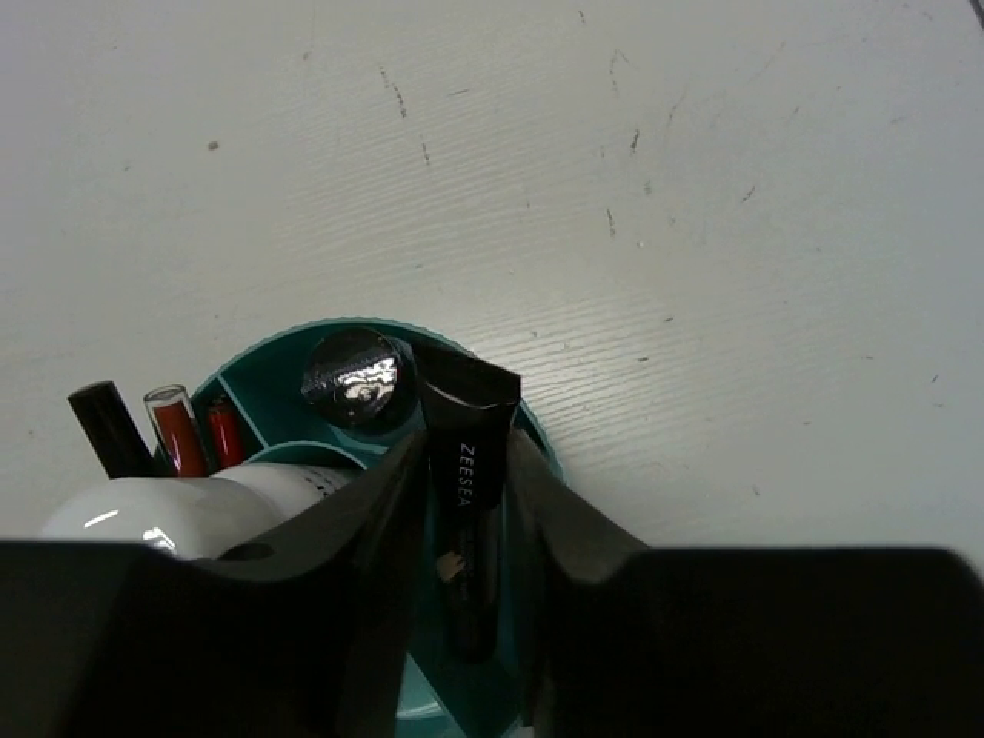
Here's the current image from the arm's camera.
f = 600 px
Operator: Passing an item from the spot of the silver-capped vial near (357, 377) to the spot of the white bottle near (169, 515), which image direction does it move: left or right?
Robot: left
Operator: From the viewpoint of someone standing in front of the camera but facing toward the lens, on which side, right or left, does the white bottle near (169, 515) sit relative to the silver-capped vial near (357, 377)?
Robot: right
